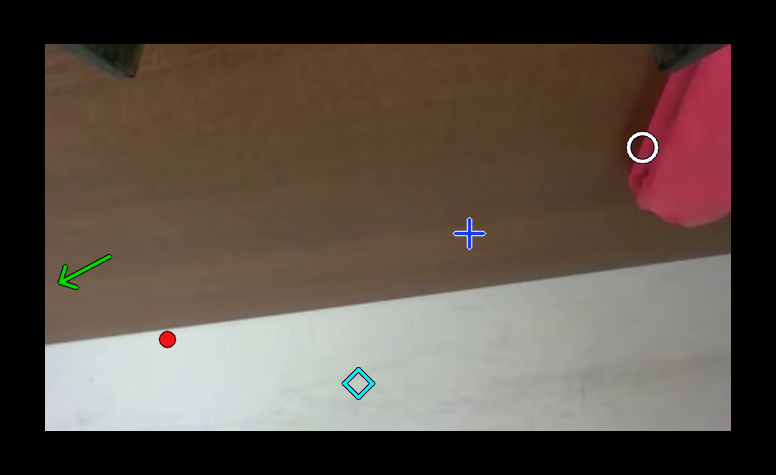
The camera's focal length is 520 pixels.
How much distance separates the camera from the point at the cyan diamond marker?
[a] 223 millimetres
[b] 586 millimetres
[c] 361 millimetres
[b]
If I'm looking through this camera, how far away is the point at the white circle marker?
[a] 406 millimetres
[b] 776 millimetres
[a]
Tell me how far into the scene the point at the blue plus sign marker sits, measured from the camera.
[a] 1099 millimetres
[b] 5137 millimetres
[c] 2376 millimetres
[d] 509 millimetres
[d]
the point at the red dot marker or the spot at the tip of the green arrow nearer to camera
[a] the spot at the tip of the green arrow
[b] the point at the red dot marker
[a]
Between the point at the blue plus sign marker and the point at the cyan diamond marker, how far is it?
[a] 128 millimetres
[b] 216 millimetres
[b]
